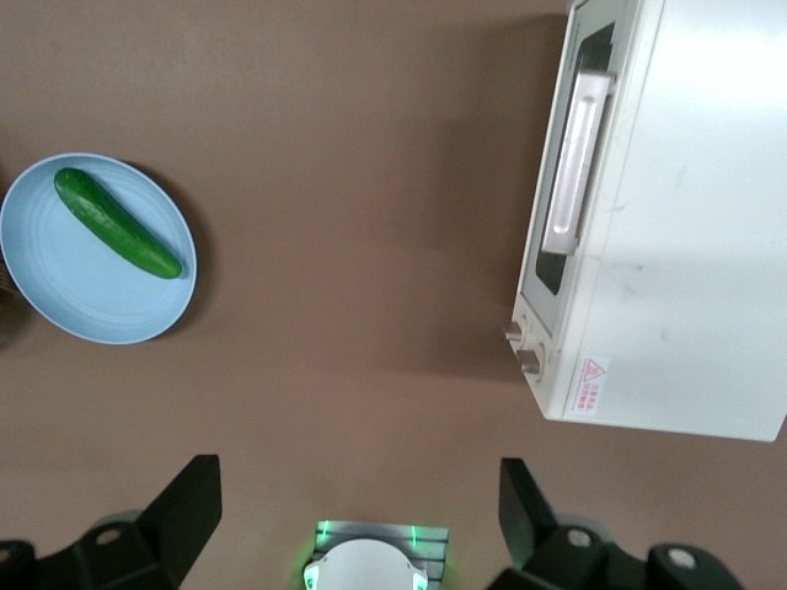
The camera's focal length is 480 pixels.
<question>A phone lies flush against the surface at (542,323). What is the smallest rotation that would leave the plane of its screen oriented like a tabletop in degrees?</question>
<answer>86</answer>
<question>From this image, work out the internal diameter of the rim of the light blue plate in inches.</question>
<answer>8.2</answer>
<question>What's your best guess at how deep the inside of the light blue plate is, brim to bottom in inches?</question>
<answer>0.7</answer>
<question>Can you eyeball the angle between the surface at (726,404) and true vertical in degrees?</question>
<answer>89</answer>
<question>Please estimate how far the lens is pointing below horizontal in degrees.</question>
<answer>71</answer>
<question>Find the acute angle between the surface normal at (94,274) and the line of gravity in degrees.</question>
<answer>1</answer>
